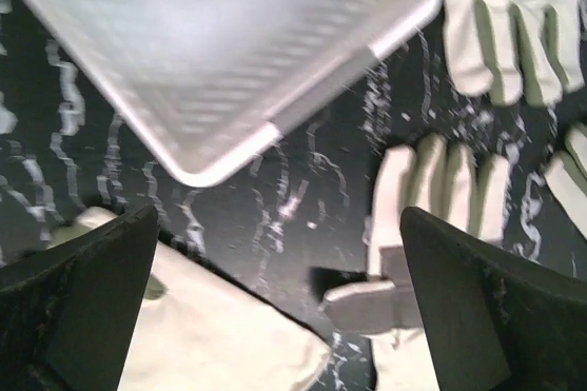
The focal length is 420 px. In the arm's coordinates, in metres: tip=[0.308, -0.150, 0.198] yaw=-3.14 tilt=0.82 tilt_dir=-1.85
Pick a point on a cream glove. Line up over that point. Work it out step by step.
Cream glove: pixel (585, 175)
Spot straight below the gripper: (232, 178)
Offset right in the picture ≈ 0.362 m
Offset up in the picture ≈ -0.017 m
Picture right, in the arm's axes = (cos(yaw), sin(yaw)) = (cos(-3.14), sin(-3.14)) = (-1.000, -0.002)
Picture up, in the arm's axes = (-sin(yaw), cos(yaw)) = (0.002, -1.000)
Move = offset right × picture right + offset up × picture up = 0.362 × (-1.000, -0.002) + (-0.017) × (0.002, -1.000) = (-0.362, 0.016) m
Goal = tip + move = (0.308, -0.150) + (-0.362, 0.016) = (-0.054, -0.134) m
Distance to move = √((-0.362)² + 0.016²) = 0.362 m
Lined up before the move (within 0.02 m)? 0.362 ≥ 0.02, so no
